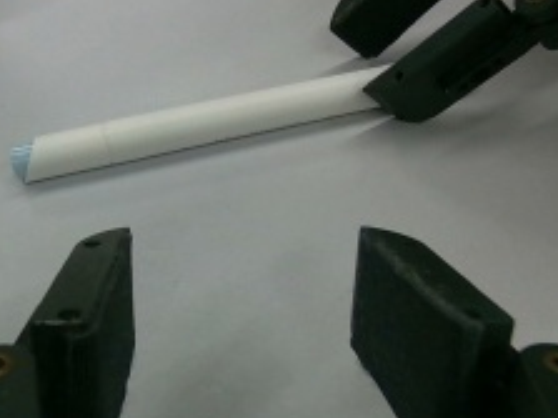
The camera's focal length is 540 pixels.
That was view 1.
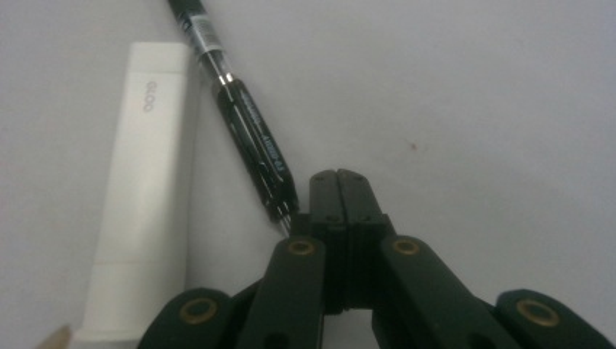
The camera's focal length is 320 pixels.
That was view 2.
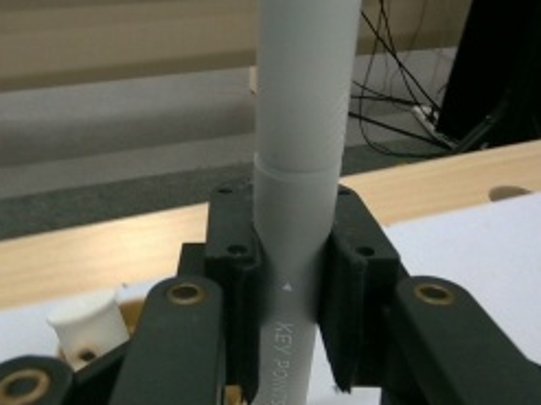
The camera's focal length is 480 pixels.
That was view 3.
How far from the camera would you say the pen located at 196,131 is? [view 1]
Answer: 16.5cm
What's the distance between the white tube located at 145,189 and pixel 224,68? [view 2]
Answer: 5.6cm
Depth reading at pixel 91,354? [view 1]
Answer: 6.8cm
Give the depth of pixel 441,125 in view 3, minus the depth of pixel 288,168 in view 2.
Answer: 142.0cm
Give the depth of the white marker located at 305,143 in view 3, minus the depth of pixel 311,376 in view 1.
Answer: -5.1cm
